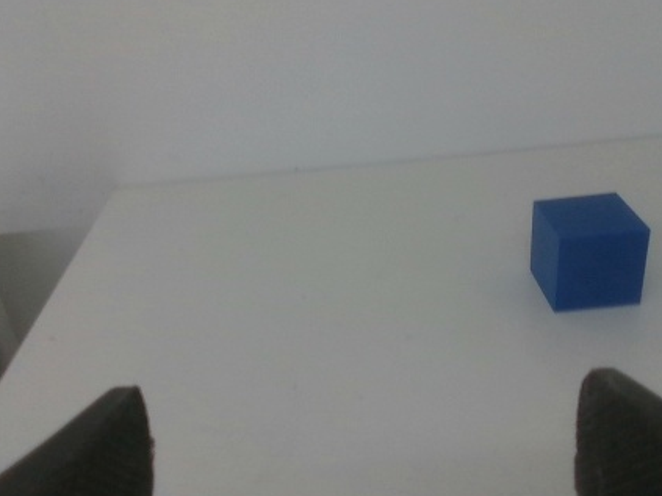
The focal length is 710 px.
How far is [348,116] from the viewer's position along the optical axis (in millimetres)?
606

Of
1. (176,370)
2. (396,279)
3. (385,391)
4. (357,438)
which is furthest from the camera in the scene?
(396,279)

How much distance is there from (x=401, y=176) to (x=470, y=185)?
2.45 inches

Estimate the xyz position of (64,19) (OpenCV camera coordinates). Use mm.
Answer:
(-211, -182, 575)

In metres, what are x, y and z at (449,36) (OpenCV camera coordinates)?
(0.096, -0.171, 0.572)

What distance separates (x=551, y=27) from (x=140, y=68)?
0.336 meters

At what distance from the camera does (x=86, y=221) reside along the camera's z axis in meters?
0.660

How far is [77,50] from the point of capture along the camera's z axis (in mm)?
586

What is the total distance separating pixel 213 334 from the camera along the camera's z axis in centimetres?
42.5

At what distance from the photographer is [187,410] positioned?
365mm

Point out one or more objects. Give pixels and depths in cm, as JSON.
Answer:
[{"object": "blue cube", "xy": [590, 249], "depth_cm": 37.7}]

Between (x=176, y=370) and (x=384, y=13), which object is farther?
(x=384, y=13)

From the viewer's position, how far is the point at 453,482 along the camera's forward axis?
304mm

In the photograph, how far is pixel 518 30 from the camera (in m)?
0.569

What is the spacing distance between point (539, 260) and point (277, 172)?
28.4cm

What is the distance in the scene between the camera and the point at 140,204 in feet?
1.997

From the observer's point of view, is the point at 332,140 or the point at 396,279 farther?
the point at 332,140

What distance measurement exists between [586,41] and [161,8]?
1.119ft
